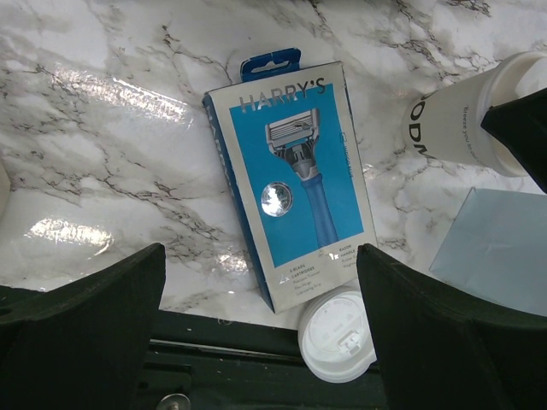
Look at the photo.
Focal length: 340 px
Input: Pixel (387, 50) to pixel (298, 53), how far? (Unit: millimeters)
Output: approx 111 millimeters
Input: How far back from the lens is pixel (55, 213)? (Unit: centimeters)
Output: The camera is 24.8 centimeters from pixel (55, 213).
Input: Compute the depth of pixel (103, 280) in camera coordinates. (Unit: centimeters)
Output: 10.0 centimeters from the camera.
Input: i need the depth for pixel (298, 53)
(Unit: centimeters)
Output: About 26.5 centimeters from the camera.
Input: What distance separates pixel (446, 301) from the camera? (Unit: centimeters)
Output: The camera is 8.2 centimeters from pixel (446, 301).
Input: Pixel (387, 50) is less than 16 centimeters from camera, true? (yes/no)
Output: no
